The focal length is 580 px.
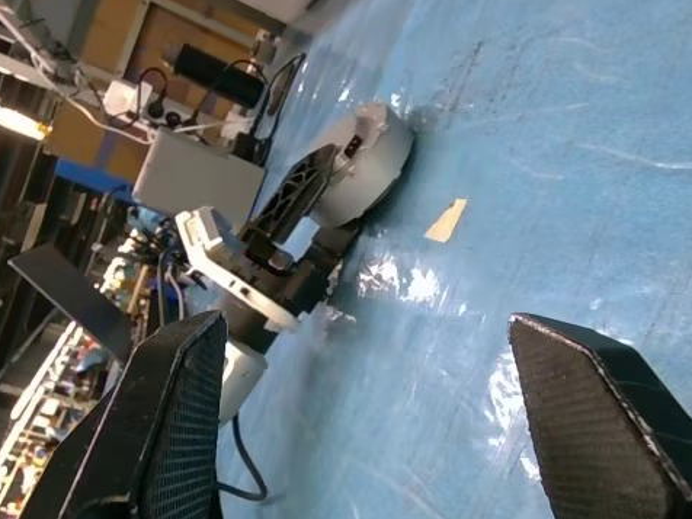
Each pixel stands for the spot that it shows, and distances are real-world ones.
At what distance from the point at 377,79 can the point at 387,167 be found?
0.602 feet

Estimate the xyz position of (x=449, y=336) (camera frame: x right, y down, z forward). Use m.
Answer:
(0.044, 0.034, 0.251)

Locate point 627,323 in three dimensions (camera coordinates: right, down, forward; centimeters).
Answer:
(8.2, 1.9, 17.3)

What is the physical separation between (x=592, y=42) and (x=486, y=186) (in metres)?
0.072

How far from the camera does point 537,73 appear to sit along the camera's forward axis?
0.273 metres

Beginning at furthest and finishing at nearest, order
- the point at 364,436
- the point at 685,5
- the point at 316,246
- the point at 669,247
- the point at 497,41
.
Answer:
the point at 316,246, the point at 497,41, the point at 364,436, the point at 685,5, the point at 669,247

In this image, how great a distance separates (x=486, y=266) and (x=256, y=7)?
41.36 inches

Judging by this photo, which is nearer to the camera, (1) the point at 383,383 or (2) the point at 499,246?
(2) the point at 499,246

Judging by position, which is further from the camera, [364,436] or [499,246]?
[364,436]

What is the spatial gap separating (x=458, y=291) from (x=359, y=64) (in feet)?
1.271

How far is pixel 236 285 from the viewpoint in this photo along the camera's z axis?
1.125ft

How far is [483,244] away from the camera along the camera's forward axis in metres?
0.256

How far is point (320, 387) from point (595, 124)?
0.216m

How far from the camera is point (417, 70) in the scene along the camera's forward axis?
1.388 ft

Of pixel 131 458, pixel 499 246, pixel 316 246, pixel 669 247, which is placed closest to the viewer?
pixel 131 458

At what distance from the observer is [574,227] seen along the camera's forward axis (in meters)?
0.210

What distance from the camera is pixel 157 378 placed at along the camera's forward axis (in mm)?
72

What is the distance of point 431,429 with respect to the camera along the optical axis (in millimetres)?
236

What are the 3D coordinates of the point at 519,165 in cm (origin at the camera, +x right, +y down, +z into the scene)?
(7.5, -4.0, 25.6)

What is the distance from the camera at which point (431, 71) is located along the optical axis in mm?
397

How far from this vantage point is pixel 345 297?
1.242 ft

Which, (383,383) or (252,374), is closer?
(383,383)

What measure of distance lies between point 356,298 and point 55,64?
32.54 inches
